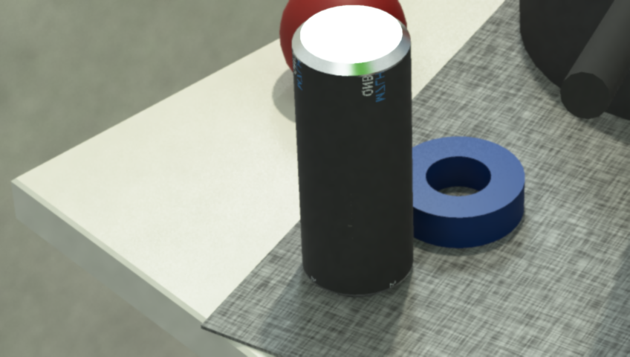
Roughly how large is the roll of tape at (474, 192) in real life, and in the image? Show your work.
Real size ≈ 5.3 cm
Opposite edges: (413, 192), (524, 192)
Size in the image = 524 - 413 = 111 px
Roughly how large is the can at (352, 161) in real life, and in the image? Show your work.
Real size ≈ 13.9 cm
Opposite edges: (351, 6), (354, 297)
Size in the image = √((354 - 351)² + (297 - 6)²) = 291 px
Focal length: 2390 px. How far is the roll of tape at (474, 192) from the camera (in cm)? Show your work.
Distance from the camera = focal length · real size / size in the image = 2390 · 5.3 / 111 = 114.1 cm
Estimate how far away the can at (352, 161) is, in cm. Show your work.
Distance from the camera = focal length · real size / size in the image = 2390 · 13.9 / 291 = 114.2 cm
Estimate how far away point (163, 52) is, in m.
1.405
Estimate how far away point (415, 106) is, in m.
1.241
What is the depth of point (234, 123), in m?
1.239
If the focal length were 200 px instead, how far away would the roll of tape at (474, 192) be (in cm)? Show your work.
Distance from the camera = focal length · real size / size in the image = 200 · 5.3 / 111 = 9.5 cm
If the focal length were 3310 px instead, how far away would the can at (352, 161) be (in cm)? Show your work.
Distance from the camera = focal length · real size / size in the image = 3310 · 13.9 / 291 = 158.1 cm
